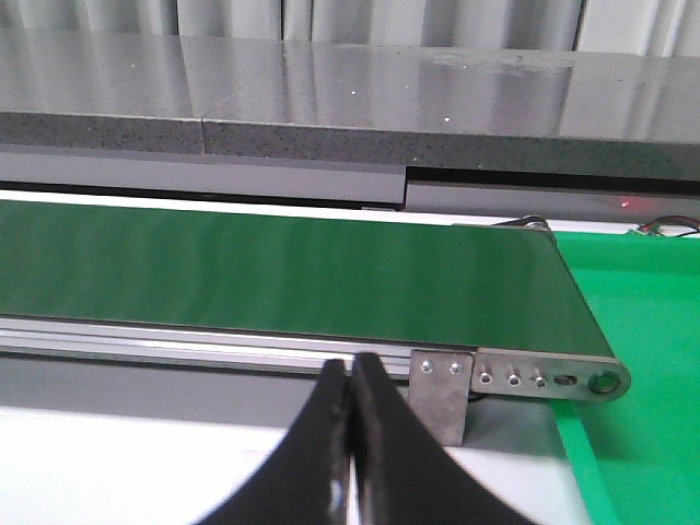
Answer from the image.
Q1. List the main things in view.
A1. Green conveyor-like belt, metal frame, stone ledge, bright green surface, dark gripper

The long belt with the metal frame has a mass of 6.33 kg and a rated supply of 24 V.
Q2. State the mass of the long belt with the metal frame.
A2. 6.33 kg

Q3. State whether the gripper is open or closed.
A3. The gripper appears to be closed.

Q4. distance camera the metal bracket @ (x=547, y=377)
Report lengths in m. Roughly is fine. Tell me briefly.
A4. The metal bracket @ (x=547, y=377) sits 0.28 m from the camera.

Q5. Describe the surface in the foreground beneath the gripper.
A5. A plain white surface

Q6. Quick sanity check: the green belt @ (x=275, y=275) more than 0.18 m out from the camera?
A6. yes

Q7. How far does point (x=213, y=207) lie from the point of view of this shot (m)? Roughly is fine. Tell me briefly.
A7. Seen from the camera, point (x=213, y=207) lies at a depth of 0.59 m.

